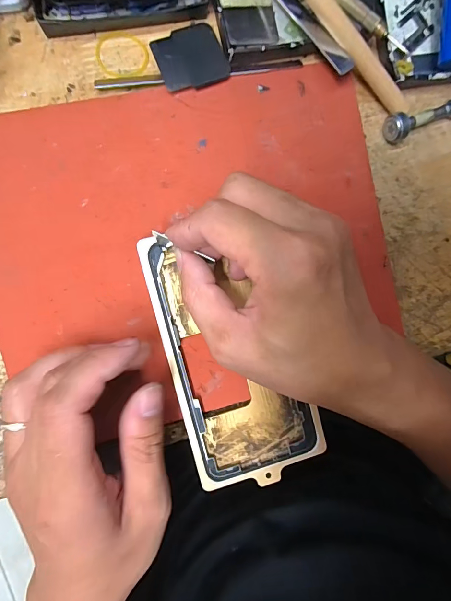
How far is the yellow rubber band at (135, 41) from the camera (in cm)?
21.3
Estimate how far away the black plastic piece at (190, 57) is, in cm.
21.3
